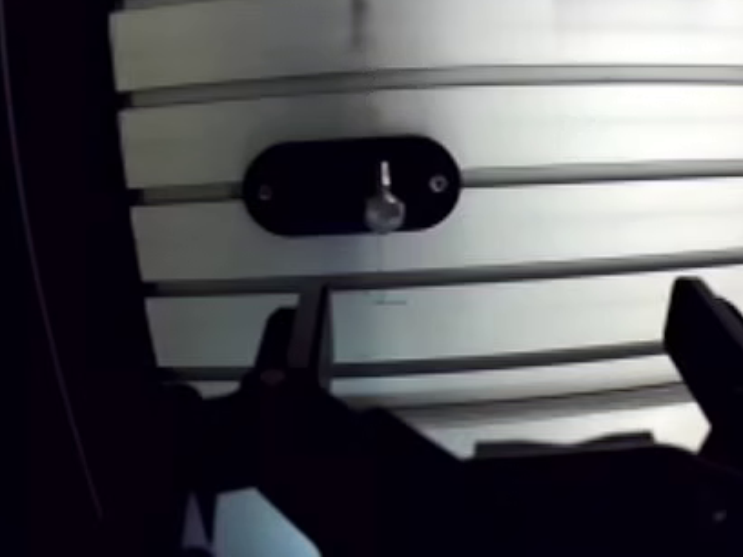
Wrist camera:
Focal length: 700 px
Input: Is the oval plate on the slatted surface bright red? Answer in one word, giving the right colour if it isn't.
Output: Black
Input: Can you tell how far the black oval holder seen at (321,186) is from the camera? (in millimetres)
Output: About 326mm
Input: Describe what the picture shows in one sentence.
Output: A dark gripper with open jaws is over a pale grooved surface, where a black oval plate holds a small shiny upright piece.
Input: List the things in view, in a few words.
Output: Gripper jaws, black oval plate, small shiny peg, grooved pale surface
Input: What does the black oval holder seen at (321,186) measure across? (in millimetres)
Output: About 45mm
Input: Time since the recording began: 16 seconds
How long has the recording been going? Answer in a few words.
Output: 16 seconds
